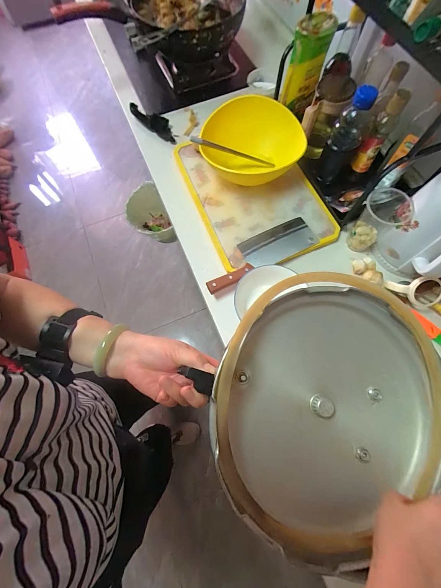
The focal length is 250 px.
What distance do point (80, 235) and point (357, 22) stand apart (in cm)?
152.7

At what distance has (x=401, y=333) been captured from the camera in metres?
0.341

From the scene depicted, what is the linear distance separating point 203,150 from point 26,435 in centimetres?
63.7

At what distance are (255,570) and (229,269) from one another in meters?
1.125

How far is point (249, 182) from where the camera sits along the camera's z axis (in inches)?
25.71

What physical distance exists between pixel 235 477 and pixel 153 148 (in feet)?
2.783

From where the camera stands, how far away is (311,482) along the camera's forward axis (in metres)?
0.325

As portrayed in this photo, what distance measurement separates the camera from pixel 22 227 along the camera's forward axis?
1515mm

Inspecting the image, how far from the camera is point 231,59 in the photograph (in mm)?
814

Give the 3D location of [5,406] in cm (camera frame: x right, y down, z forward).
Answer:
(-19.5, 10.2, 22.8)

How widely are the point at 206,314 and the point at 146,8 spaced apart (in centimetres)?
113.5

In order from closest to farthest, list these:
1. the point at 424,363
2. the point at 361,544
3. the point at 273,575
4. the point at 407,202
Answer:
1. the point at 361,544
2. the point at 424,363
3. the point at 407,202
4. the point at 273,575

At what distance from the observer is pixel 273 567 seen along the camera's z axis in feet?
2.970

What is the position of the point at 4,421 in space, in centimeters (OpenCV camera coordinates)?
(-19.2, 11.4, 22.3)

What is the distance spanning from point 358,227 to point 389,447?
44.1cm

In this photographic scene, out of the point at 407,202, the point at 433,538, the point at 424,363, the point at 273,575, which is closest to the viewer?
the point at 433,538

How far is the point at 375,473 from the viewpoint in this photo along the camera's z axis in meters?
0.325

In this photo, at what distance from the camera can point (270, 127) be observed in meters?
0.610

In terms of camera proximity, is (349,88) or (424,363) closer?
(424,363)

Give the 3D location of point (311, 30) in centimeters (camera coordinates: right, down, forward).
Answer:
(18.8, -54.8, 52.1)

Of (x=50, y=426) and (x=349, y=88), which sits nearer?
(x=50, y=426)

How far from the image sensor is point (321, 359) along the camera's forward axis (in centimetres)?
36.3

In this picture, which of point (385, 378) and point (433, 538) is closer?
point (433, 538)
